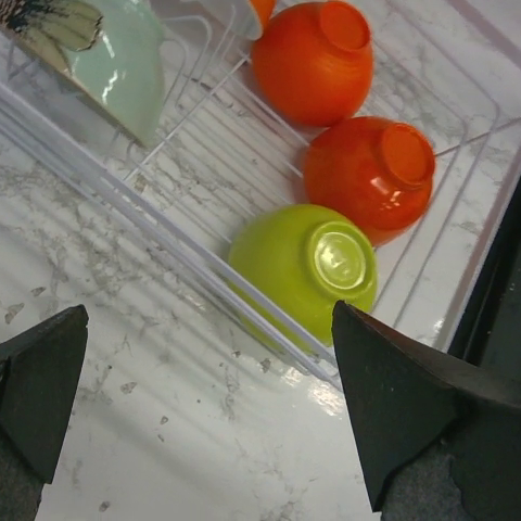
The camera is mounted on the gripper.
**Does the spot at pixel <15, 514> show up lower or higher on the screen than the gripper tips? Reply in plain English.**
The spot at pixel <15, 514> is lower in the 2D image.

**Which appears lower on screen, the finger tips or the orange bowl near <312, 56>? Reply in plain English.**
In the picture, the finger tips appear lower than the orange bowl near <312, 56>.

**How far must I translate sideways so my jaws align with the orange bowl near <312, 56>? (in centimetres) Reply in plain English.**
Lining my fingers up with the orange bowl near <312, 56> takes a sideways move of 7.8 cm to the right.

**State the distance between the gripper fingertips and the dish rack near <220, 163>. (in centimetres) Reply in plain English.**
The straight-line distance between the gripper tips and the dish rack is 23.2 cm.

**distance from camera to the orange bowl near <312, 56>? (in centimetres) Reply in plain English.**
The z-distance from the camera to the orange bowl near <312, 56> is 32.7 cm.

